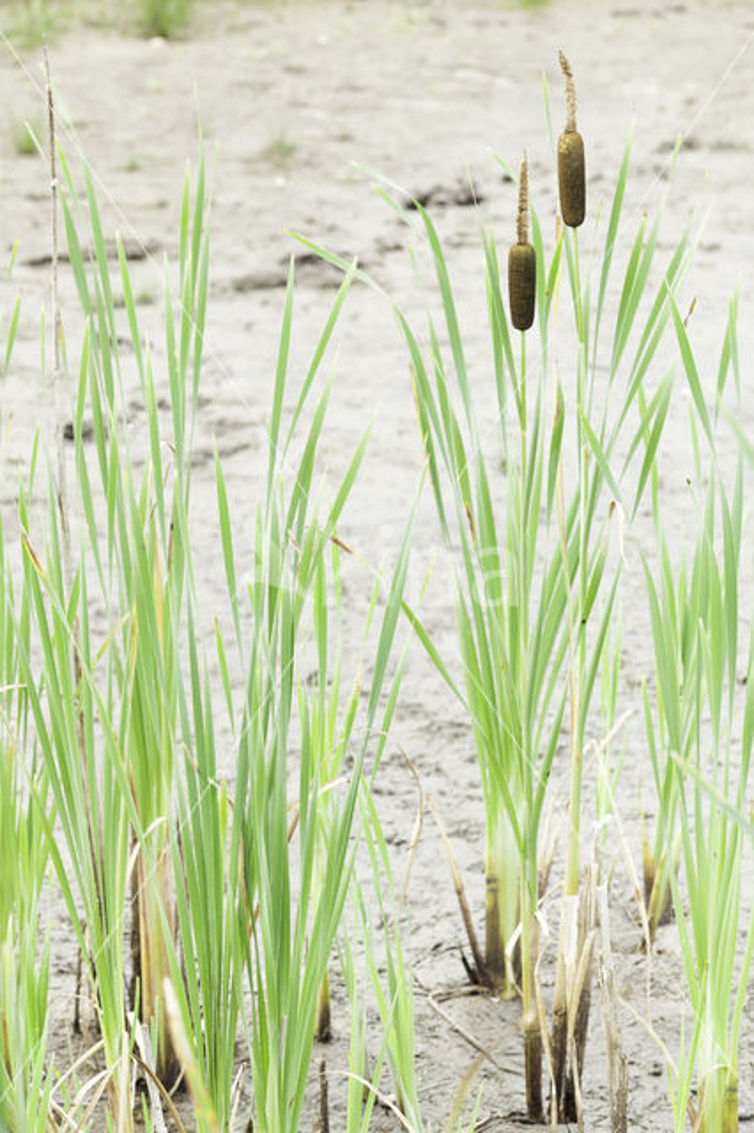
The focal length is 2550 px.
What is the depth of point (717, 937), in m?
3.515
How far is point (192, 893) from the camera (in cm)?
345.3
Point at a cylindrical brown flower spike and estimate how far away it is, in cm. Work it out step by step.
Position in the image: (570, 160)
Endpoints: (561, 52), (574, 227)
Apparent span = sqrt((574 - 561)^2 + (227 - 52)^2) = 175 px
Real span: about 23.3 cm
Distance from the camera = focal length * real span / apparent span = 2550 * 23.3 / 175 = 339.5 cm
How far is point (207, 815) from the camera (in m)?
3.432
